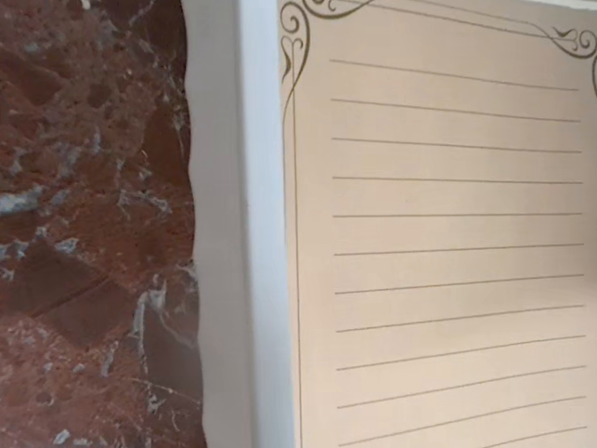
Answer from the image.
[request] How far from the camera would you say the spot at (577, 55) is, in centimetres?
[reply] 28.0 cm.
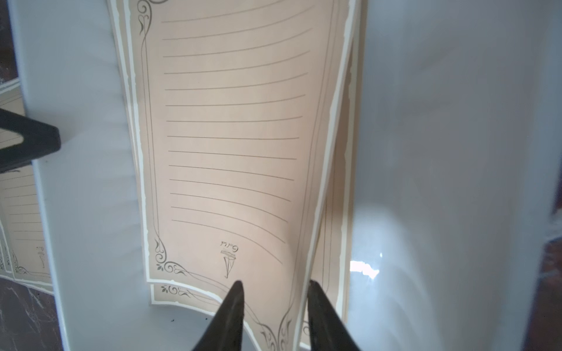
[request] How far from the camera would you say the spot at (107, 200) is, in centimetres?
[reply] 16.4 cm.
